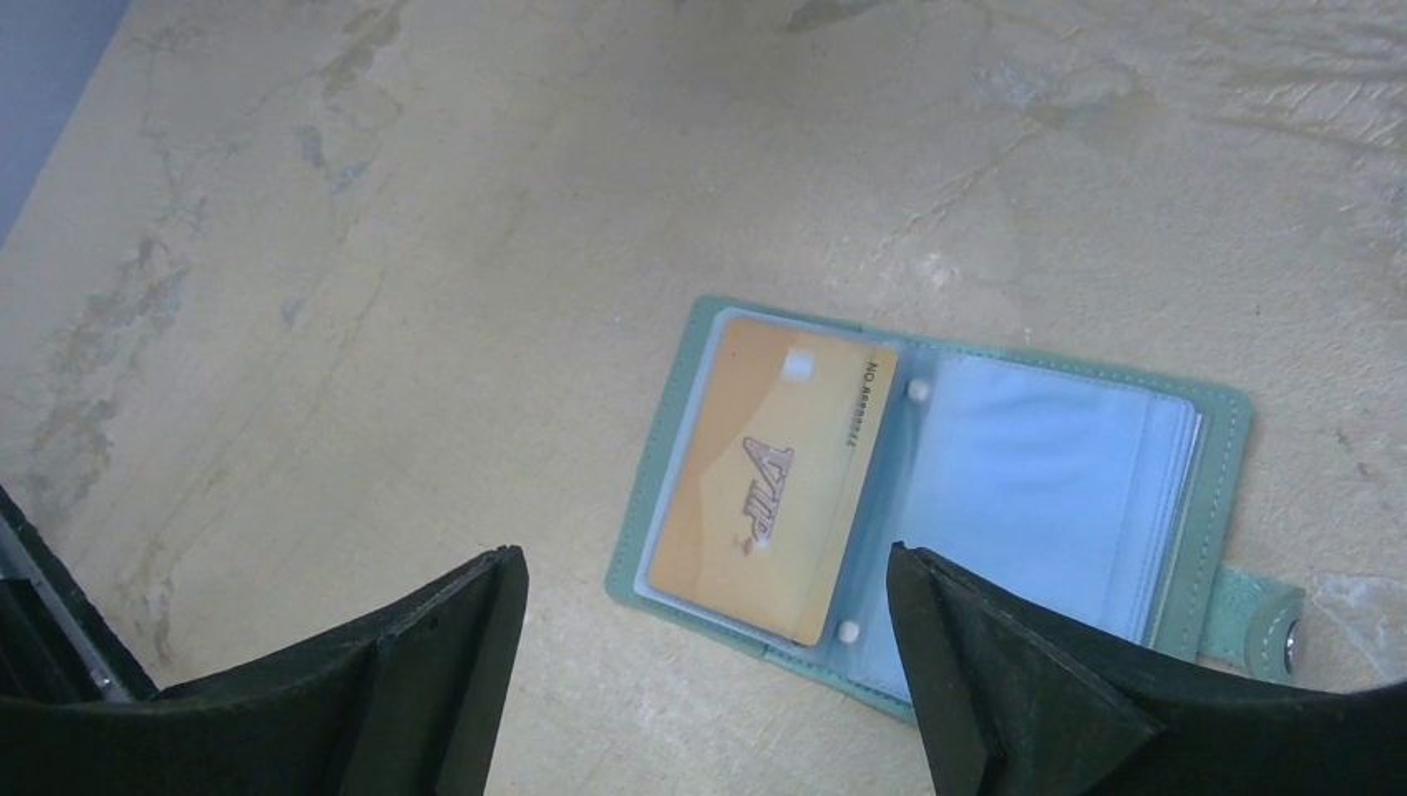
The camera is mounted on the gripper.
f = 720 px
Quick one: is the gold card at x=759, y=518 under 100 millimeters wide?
Yes.
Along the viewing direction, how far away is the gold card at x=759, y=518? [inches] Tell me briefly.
The distance from the camera to the gold card at x=759, y=518 is 8.2 inches.
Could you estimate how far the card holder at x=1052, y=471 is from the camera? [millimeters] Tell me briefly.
The range from the camera to the card holder at x=1052, y=471 is 184 millimeters.
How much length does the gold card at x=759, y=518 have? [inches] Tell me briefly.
The object referred to as the gold card at x=759, y=518 is roughly 3.4 inches long.
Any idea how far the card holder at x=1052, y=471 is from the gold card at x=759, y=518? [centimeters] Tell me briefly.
The card holder at x=1052, y=471 and the gold card at x=759, y=518 are 7.9 centimeters apart.
